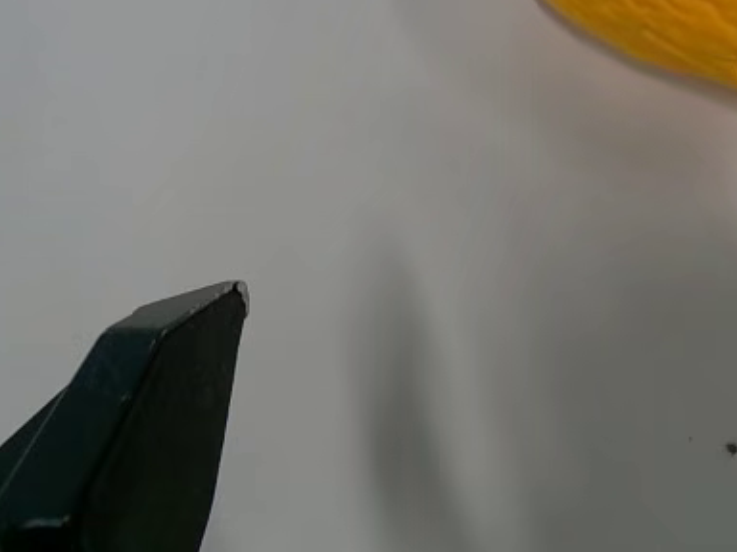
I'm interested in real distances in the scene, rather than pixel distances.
Prompt: distance between the point at (336, 537) and the point at (636, 127)? A rough figure will do.
Response: 12 cm.

Prompt: distance between the point at (342, 183) and the point at (329, 345)? A rough figure will do.
Response: 5 cm.

Prompt: distance between the point at (196, 344) and the point at (634, 225)? A rough figure will do.
Response: 12 cm.

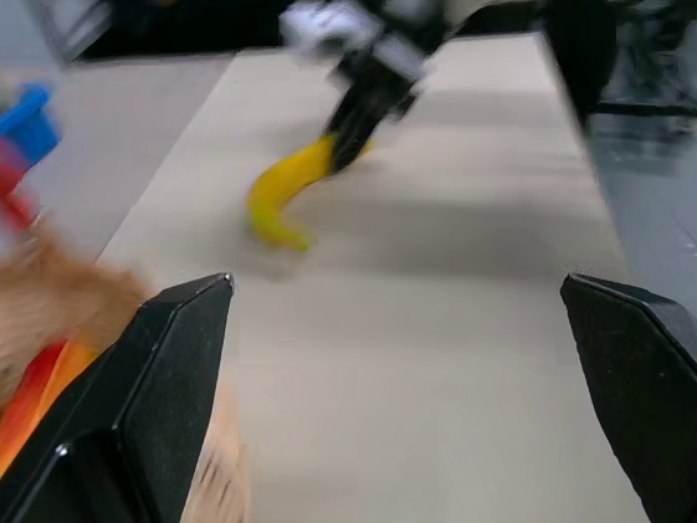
Prompt: distance between the point at (160, 424) and the point at (4, 287)? A rough figure will do.
Response: 22 cm.

Prompt: distance between the point at (273, 211) and the point at (35, 328)? A rough figure will do.
Response: 17 cm.

Prompt: distance between the point at (143, 470) and the point at (587, 230)? A rough figure will do.
Response: 35 cm.

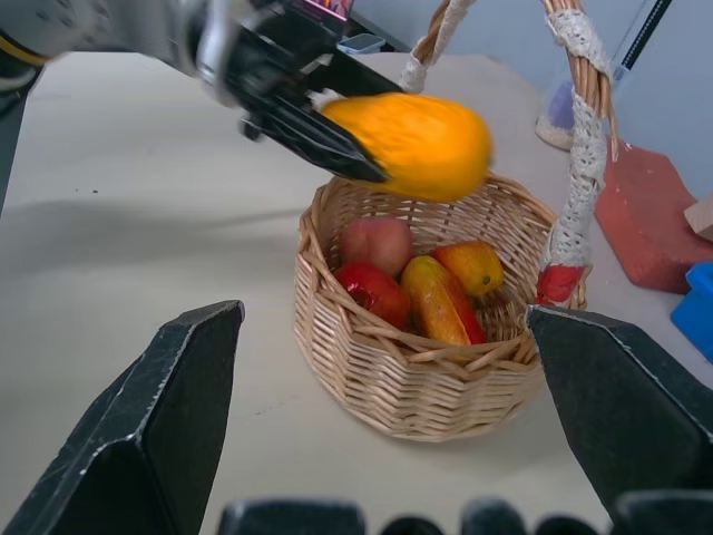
Prompt: distance between the point at (66, 290) and the point at (324, 425)? A rough figure will do.
Response: 21 cm.

Prompt: distance between the point at (558, 342) and the point at (683, 412)? A rough figure will do.
Response: 3 cm.

Prompt: distance between the point at (431, 456) and the point at (596, 110)? A rough figure will do.
Response: 21 cm.

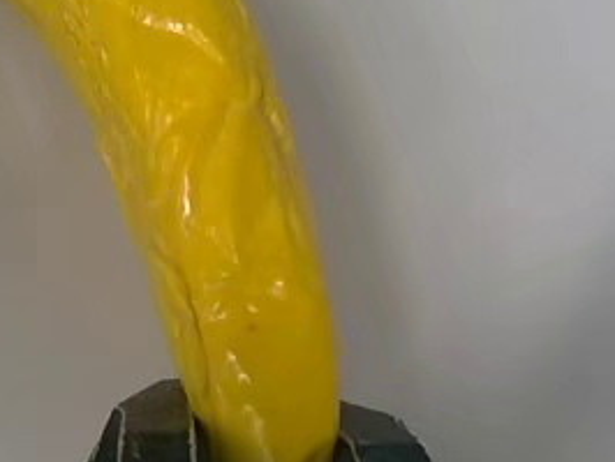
Prompt: distance between the point at (498, 114) and the point at (384, 440)? A rough figure will do.
Response: 6 cm.

Prompt: distance between the point at (248, 389) and the point at (352, 225)? A rough figure will do.
Response: 4 cm.

Prompt: distance between the point at (583, 343) and the point at (162, 68)? A rough figure will do.
Response: 7 cm.

